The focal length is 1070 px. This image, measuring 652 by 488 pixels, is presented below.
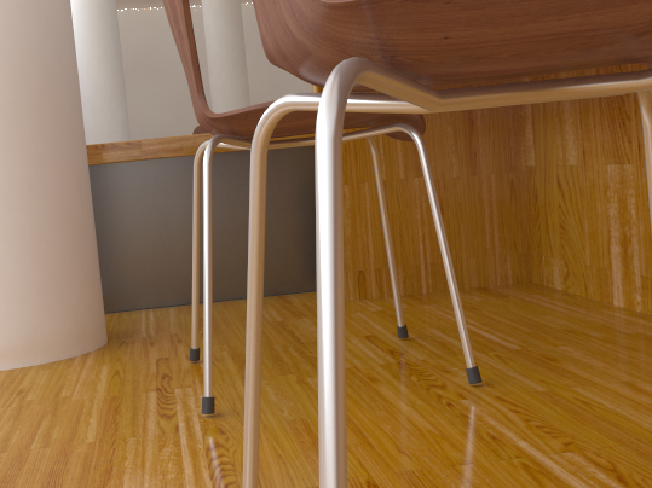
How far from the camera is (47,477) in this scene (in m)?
1.17

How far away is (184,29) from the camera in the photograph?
1.45 metres

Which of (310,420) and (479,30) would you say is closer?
(479,30)

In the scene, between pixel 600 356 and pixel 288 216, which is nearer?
pixel 600 356

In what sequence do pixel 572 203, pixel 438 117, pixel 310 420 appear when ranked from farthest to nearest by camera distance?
pixel 438 117, pixel 572 203, pixel 310 420

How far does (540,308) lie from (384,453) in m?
0.98

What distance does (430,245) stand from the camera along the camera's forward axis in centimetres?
244

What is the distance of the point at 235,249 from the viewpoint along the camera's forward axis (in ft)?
8.58

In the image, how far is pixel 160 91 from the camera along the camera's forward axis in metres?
13.3

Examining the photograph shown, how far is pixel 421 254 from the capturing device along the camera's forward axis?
7.99 ft

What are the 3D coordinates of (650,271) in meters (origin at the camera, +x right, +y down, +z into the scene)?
(0.55, 0.05, 1.89)

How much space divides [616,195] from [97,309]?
0.99 m

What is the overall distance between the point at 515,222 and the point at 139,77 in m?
11.3

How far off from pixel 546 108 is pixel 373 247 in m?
0.47

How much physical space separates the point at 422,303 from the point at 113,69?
707cm

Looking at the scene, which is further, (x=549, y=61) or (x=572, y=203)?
(x=572, y=203)

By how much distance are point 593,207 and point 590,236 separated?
2.4 inches

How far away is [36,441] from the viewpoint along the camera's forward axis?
1338mm

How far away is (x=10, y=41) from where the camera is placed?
1878 mm

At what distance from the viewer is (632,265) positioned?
6.44 ft

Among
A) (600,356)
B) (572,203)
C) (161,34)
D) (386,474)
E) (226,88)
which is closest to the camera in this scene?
(386,474)

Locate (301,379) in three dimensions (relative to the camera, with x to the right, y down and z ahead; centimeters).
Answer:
(-4, 20, 159)

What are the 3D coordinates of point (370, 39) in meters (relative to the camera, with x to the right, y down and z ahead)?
(0.02, -0.10, 0.52)
